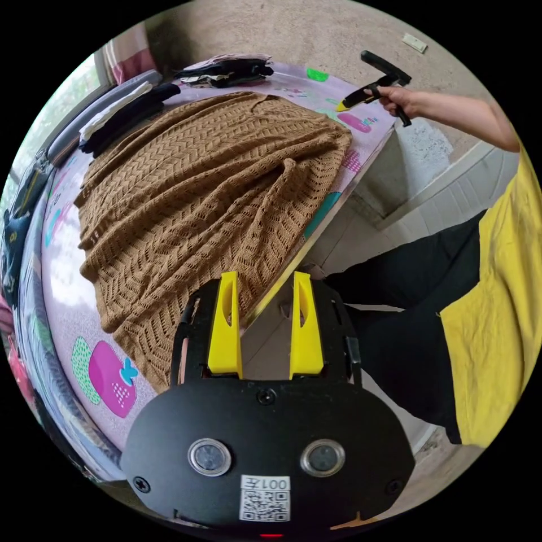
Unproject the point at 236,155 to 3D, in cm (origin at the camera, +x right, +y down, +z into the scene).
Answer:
(-5.3, -17.3, 18.8)

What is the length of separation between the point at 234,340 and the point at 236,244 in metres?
0.107

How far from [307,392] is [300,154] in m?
0.258

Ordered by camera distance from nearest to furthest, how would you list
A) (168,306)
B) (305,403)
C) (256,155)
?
(305,403) < (168,306) < (256,155)

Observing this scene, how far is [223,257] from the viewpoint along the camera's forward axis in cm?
15.4

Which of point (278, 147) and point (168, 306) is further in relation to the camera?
point (278, 147)

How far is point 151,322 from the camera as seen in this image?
13.2 centimetres

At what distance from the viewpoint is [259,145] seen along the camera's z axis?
0.634 ft

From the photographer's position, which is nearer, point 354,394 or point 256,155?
point 354,394

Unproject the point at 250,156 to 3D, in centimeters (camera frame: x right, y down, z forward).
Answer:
(-3.1, -16.9, 18.8)

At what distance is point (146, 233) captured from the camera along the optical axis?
15.2 cm

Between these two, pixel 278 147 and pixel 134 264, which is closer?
pixel 134 264

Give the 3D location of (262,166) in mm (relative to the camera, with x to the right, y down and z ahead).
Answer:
(-13, -133, 168)

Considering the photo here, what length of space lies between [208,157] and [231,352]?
0.236 m

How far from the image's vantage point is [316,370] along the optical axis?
0.062 m

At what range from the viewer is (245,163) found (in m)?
0.175

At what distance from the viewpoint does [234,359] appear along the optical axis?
0.065 metres

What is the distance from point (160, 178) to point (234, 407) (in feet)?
0.899

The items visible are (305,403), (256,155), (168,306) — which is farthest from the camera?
(256,155)

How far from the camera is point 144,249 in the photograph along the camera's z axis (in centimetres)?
14.7

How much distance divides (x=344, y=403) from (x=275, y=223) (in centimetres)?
15.9

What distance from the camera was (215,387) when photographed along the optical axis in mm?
48

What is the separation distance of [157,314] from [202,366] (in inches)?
4.49
